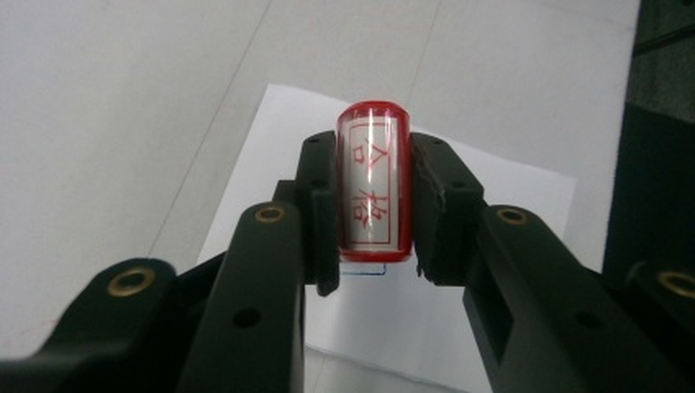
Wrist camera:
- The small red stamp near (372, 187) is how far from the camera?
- approx. 10.2 cm
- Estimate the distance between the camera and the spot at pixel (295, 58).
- approx. 19.2 cm
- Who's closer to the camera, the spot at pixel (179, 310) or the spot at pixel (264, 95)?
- the spot at pixel (179, 310)
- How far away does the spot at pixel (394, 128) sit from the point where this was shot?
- approx. 10.4 cm
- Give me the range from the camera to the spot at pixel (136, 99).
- approx. 18.5 cm
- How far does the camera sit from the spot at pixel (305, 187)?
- approx. 8.4 cm
